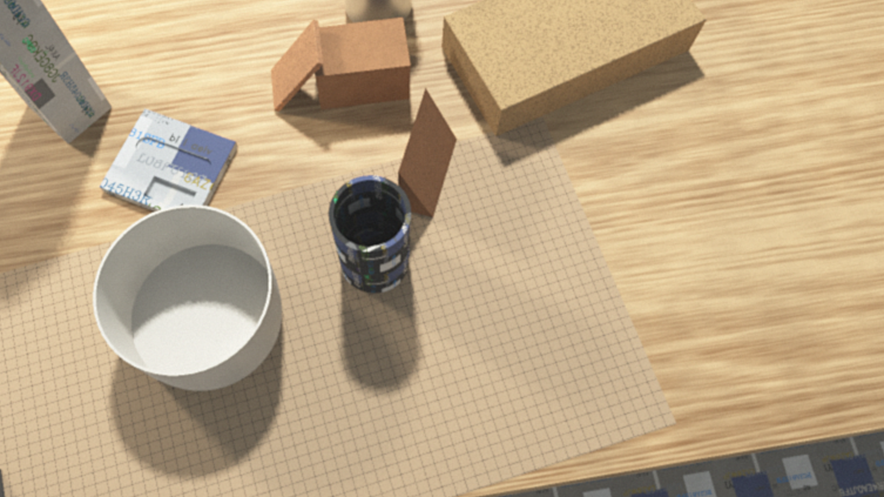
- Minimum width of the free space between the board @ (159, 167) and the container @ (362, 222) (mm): 137
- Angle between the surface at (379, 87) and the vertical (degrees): 0
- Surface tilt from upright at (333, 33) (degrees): 90
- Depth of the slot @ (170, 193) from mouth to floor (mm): 6
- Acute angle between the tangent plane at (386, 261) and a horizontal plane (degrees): 89
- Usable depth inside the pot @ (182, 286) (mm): 80
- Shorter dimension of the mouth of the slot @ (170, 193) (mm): 22
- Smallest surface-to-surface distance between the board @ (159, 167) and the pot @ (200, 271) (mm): 18
